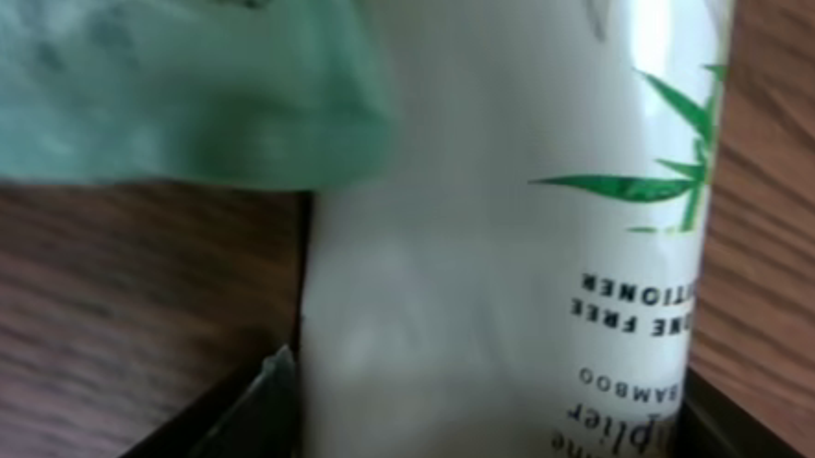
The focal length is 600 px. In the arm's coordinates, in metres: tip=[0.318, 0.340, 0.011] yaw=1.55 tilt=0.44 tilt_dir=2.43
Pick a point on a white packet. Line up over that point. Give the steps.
White packet: at (502, 270)
Going straight down, the gripper lands at: (461, 379)
Gap right in the picture ≈ 0.001 m
Gap up in the picture ≈ 0.021 m
Picture right, in the arm's axes = (cos(yaw), sin(yaw)) = (cos(1.55), sin(1.55)) = (0.021, 1.000)
Picture up, in the arm's axes = (-sin(yaw), cos(yaw)) = (-1.000, 0.021)
Move = gap right · picture right + gap up · picture up = 0.001 · (0.021, 1.000) + 0.021 · (-1.000, 0.021) = (-0.021, 0.001) m
Goal = tip + move = (0.318, 0.340) + (-0.021, 0.001) = (0.297, 0.341) m
Length of the move = √((-0.021)² + 0.001²) = 0.021 m
Already lined up (within 0.02 m)? 0.021 ≥ 0.02, so no
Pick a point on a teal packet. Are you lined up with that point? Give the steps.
Teal packet: at (122, 34)
Going straight down, the gripper lands at: (461, 379)
Gap right in the picture ≈ -0.049 m
Gap up in the picture ≈ 0.053 m
Picture right, in the arm's axes = (cos(yaw), sin(yaw)) = (cos(1.55), sin(1.55)) = (0.021, 1.000)
Picture up, in the arm's axes = (-sin(yaw), cos(yaw)) = (-1.000, 0.021)
Move = gap right · picture right + gap up · picture up = -0.049 · (0.021, 1.000) + 0.053 · (-1.000, 0.021) = (-0.054, -0.048) m
Goal = tip + move = (0.318, 0.340) + (-0.054, -0.048) = (0.264, 0.292) m
Length of the move = √((-0.054)² + (-0.048)²) = 0.072 m
Lined up (within 0.02 m)? 0.072 ≥ 0.02, so no
